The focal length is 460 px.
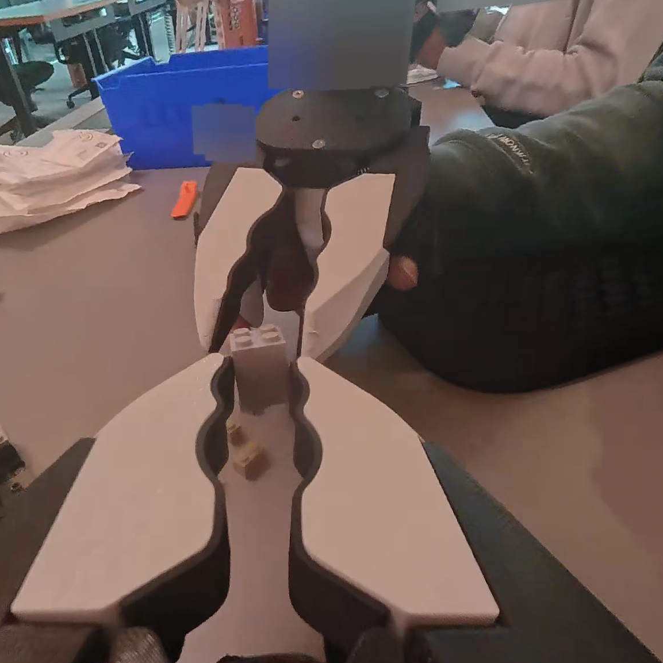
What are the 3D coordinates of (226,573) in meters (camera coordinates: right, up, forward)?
(-0.018, -0.041, 0.072)

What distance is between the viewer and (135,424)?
9.0cm

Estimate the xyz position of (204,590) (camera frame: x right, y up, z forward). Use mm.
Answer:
(-19, -40, 64)

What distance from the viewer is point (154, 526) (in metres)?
0.067

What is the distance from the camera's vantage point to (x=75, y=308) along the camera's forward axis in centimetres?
33.7

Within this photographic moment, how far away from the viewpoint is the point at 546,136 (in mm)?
332

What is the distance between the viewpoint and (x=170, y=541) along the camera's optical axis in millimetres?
65

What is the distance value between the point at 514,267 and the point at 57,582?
1.084ft

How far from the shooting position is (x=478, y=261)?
34.6cm

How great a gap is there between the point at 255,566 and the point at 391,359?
15.1 centimetres

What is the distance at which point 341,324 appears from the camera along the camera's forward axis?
0.175 metres

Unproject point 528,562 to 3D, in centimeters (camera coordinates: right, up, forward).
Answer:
(2.9, -3.6, 7.1)

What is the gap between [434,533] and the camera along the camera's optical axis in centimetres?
7.4

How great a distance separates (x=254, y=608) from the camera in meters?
0.165
